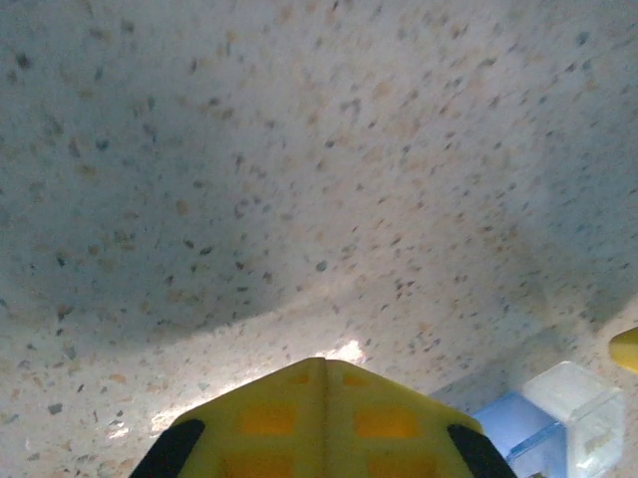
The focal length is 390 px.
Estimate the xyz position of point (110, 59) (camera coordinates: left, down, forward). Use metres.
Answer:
(0.043, -0.037, 0.079)

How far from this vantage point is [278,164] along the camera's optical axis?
9.8 cm

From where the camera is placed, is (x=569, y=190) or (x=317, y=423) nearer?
(x=317, y=423)

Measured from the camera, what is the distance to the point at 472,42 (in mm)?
108

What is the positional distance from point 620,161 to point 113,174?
0.555ft

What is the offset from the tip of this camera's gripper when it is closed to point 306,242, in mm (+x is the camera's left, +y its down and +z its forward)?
(5, -33, 13)

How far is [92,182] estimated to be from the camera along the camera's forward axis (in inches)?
3.30

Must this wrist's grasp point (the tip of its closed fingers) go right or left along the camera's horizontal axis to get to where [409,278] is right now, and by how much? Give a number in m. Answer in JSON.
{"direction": "right", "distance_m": 0.027}

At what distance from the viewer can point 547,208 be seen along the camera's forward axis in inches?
5.35

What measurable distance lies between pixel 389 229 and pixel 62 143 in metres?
0.083

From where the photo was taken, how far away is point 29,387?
0.090m

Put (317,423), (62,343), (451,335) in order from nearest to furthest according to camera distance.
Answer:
1. (317,423)
2. (62,343)
3. (451,335)

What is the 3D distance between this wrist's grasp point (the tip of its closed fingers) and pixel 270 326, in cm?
2.3

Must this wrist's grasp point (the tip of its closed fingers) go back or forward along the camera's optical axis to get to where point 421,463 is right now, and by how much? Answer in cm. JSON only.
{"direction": "back", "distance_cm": 3.4}

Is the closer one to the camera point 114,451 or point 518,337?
point 114,451

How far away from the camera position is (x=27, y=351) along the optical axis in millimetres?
88

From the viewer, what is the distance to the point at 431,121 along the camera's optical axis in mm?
110

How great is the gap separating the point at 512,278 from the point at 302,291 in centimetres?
8.0

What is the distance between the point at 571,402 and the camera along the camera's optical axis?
0.141 meters

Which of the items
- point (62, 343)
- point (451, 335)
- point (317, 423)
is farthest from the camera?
point (451, 335)

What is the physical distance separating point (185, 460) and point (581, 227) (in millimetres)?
153

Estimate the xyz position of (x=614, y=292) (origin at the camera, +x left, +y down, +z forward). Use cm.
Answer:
(-12.5, 2.3, 16.3)

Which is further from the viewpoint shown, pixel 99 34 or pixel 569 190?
pixel 569 190

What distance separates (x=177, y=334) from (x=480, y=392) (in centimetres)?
11.5

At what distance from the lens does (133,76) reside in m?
0.082

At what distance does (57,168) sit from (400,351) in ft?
0.354

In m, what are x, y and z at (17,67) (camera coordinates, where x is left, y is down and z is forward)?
(0.058, -0.033, 0.074)
